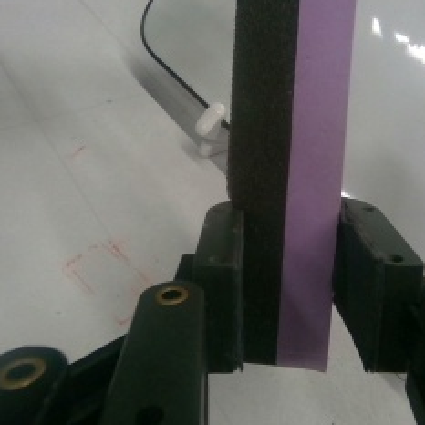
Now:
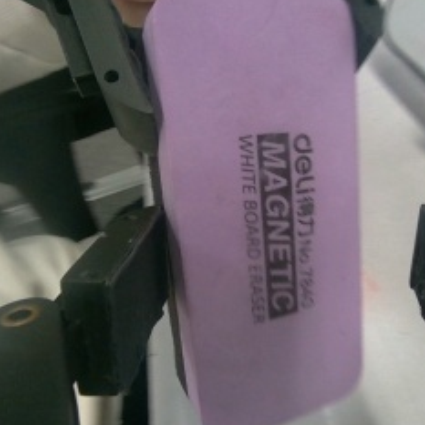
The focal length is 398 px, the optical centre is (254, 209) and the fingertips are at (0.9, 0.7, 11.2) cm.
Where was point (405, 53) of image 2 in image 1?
[163, 62]
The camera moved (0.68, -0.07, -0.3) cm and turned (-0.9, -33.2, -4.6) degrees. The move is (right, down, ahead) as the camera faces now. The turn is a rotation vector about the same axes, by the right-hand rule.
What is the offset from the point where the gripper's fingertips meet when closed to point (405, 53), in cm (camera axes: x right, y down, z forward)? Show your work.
In image 1: (163, 62)
Lens distortion: small, but the parallax is too slight for a reliable depth
Depth by eye: about 26.1 cm
Right of the camera = (x - centre x) * depth / focal length = (405 - 254) * 26.1 / 398 = 9.9 cm
Down from the camera = (y - centre y) * depth / focal length = (53 - 209) * 26.1 / 398 = -10.2 cm
From the fingertips = (right, down, depth) - fingertips = (9.9, -10.2, 26.1) - (0.9, 0.7, 11.2) = (9.0, -10.9, 14.9) cm
Between the fingers? no
